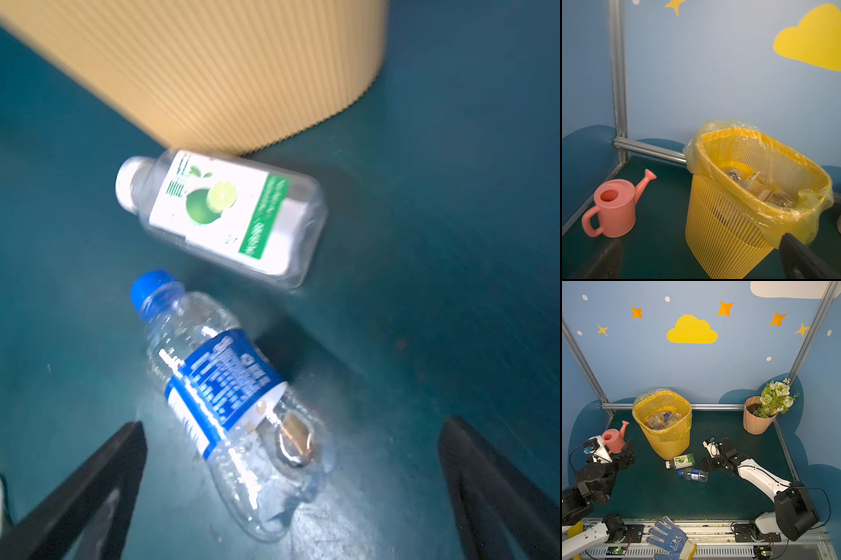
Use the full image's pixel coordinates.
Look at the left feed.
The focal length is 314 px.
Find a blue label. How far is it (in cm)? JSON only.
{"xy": [219, 383], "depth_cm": 16.3}
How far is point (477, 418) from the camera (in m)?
0.172
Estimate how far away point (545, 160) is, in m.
0.191
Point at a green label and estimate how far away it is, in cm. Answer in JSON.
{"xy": [223, 214], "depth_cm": 20.7}
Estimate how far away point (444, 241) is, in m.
0.199
